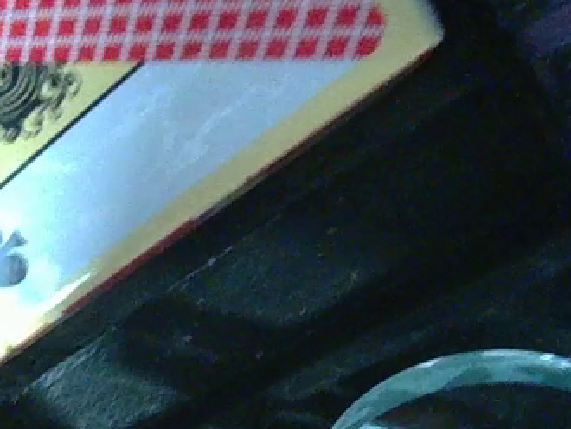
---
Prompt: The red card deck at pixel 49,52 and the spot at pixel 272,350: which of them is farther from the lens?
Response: The spot at pixel 272,350

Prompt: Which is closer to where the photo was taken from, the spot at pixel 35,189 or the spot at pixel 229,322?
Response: The spot at pixel 35,189

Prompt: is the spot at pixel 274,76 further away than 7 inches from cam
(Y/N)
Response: N

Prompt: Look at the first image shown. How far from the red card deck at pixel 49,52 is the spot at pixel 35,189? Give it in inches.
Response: 0.7 inches

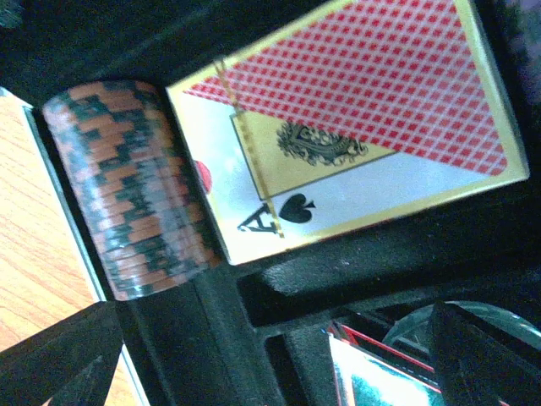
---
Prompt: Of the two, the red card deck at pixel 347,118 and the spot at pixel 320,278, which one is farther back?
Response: The spot at pixel 320,278

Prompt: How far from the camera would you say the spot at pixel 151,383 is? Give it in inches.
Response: 5.0 inches

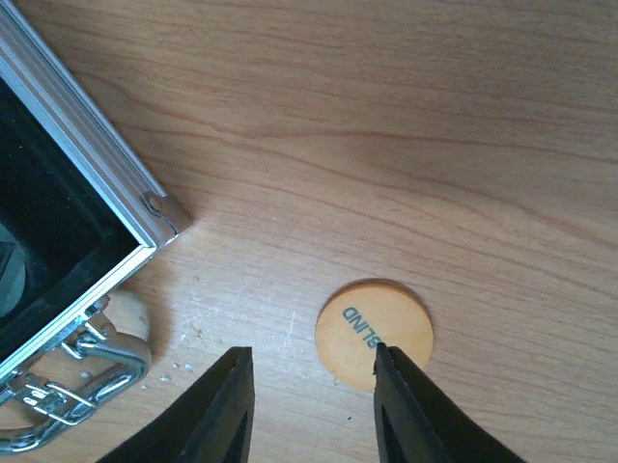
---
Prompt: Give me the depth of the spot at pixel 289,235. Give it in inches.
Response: 6.0 inches

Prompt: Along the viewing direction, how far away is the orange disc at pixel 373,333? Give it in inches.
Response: 6.2 inches

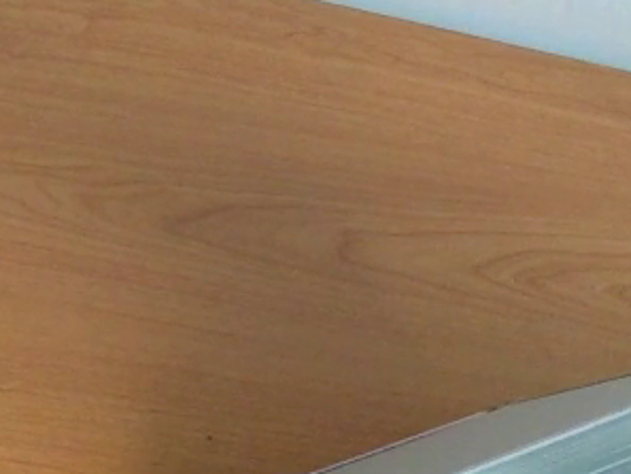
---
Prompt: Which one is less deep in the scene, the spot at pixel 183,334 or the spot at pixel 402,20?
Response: The spot at pixel 183,334

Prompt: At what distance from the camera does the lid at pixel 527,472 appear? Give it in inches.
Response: 8.3 inches

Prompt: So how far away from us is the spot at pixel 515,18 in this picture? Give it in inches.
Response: 25.6 inches

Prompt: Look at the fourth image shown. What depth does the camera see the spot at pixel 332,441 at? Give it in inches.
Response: 18.0 inches

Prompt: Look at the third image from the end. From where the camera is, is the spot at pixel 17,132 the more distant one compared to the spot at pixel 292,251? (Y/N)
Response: Y

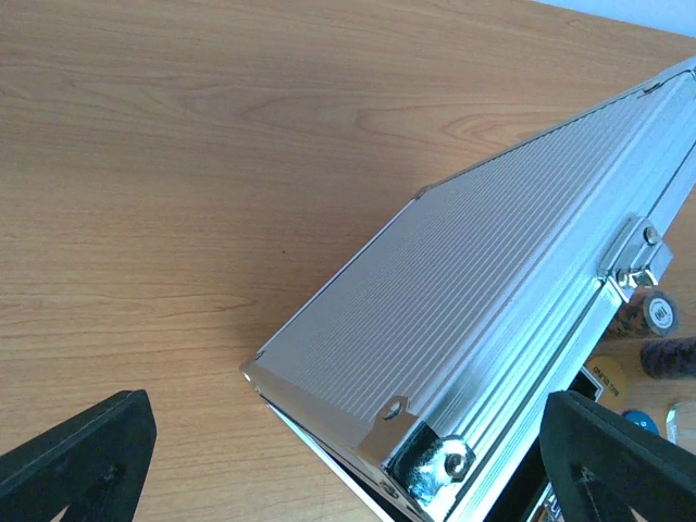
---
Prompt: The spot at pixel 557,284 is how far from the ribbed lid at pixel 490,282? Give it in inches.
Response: 0.8 inches

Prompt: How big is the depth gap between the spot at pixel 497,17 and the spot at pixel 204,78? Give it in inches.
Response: 5.0 inches

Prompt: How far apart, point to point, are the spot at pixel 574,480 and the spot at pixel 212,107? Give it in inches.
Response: 14.7 inches

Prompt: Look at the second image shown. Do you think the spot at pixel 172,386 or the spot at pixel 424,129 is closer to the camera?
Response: The spot at pixel 424,129

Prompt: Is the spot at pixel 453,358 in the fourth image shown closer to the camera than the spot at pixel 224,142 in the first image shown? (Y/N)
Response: N

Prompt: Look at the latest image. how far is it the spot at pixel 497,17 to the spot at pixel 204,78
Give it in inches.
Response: 14.0 inches

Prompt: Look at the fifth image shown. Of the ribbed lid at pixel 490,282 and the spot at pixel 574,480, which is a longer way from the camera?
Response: The ribbed lid at pixel 490,282

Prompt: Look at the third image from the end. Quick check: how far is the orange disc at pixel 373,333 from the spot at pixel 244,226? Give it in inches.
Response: 2.7 inches

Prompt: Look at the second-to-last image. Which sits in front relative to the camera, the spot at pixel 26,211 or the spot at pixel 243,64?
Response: The spot at pixel 26,211

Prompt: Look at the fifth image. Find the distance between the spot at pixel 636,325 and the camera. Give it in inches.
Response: 14.3 inches

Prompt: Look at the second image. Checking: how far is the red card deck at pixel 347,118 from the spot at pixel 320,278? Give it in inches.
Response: 2.4 inches

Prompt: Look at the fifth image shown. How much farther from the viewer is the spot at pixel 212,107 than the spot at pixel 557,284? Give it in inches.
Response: 9.6 inches

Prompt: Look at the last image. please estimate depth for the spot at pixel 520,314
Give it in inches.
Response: 4.7 inches

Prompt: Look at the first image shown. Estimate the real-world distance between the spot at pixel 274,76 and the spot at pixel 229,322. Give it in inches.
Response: 1.8 inches

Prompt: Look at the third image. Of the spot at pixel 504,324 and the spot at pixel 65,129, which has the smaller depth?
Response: The spot at pixel 65,129

